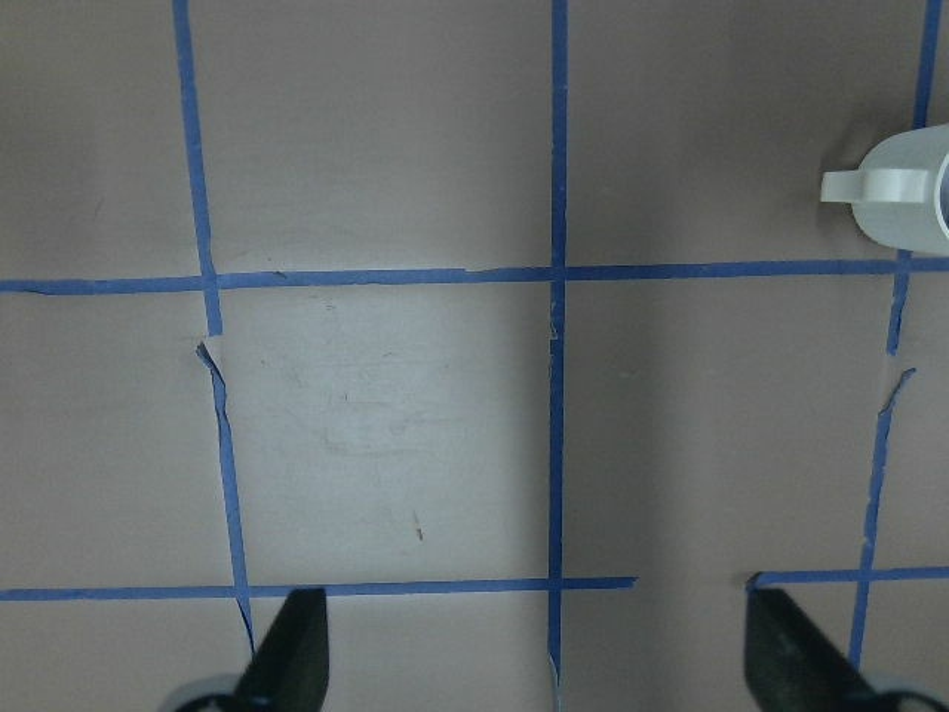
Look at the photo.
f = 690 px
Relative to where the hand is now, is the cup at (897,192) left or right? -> Hmm, right.
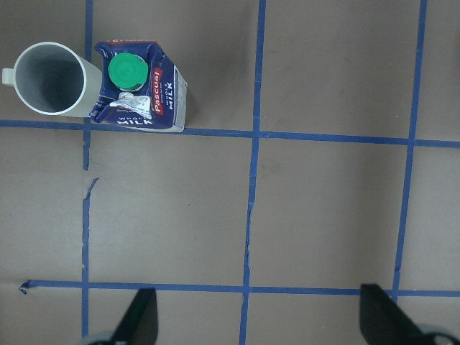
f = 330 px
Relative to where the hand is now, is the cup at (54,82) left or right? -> Hmm, left.
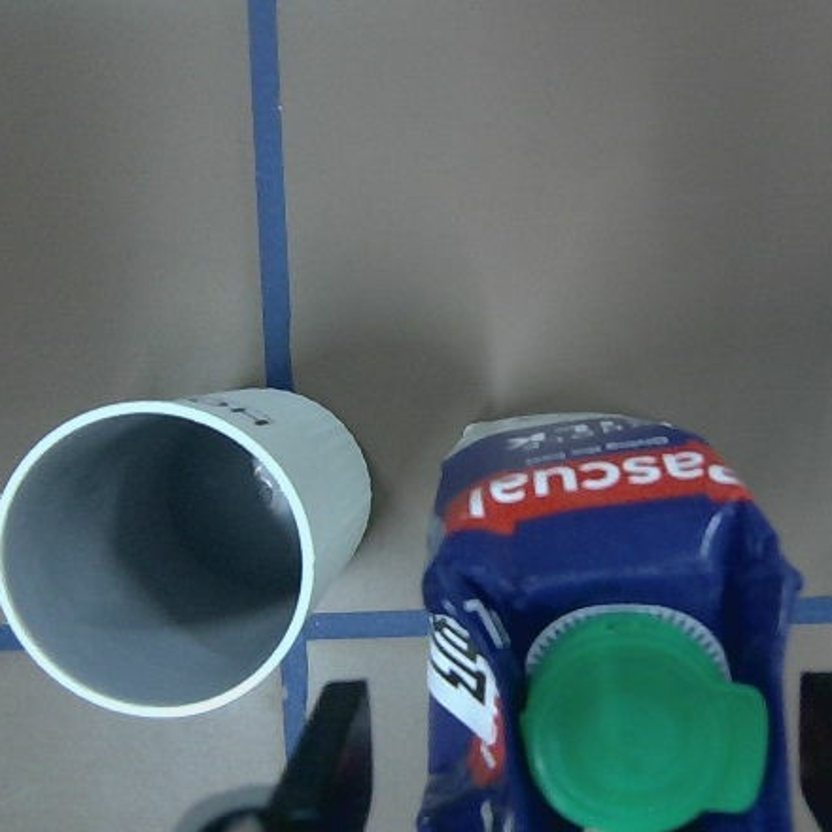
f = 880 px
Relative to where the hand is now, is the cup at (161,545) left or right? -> Hmm, left.
